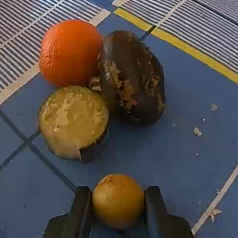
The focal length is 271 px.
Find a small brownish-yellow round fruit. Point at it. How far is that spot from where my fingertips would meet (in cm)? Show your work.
Where the fingertips would meet: at (119, 196), depth ≈ 12.9 cm
Small brownish-yellow round fruit: at (117, 200), depth ≈ 10.7 cm
Forward = object depth − fingertip depth = 10.7 − 12.9 = -2.2 cm
Right of the fingertips ≈ -0.1 cm
Down from the fingertips ≈ -0.5 cm
Distance = √(forward² + right² + down²) = √((-2.2)² + (-0.1)² + (-0.5)²) = 2.3 cm
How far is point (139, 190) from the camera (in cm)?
11.3
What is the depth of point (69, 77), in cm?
13.8
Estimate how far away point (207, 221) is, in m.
0.117
